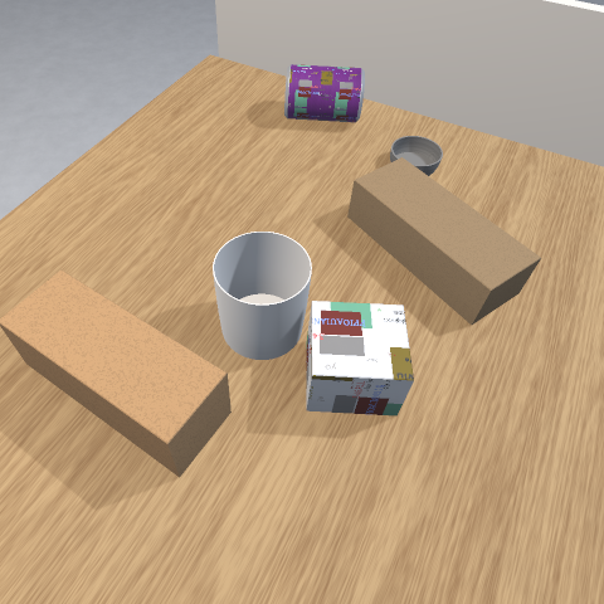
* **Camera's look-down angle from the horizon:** 52 deg
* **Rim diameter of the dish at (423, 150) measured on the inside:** 6.4 centimeters
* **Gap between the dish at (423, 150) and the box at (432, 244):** 3.7 centimeters
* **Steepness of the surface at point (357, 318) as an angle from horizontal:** 0 deg
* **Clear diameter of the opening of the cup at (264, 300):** 8.8 centimeters
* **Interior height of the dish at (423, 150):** 2.3 centimeters
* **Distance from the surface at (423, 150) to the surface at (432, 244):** 24.1 centimeters
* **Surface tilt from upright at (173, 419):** 90 deg
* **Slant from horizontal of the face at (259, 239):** 89 deg
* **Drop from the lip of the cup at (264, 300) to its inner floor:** 9.1 centimeters
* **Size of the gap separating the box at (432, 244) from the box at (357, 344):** 8.9 centimeters
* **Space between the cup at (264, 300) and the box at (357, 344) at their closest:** 0.5 centimeters
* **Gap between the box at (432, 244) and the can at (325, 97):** 14.2 centimeters
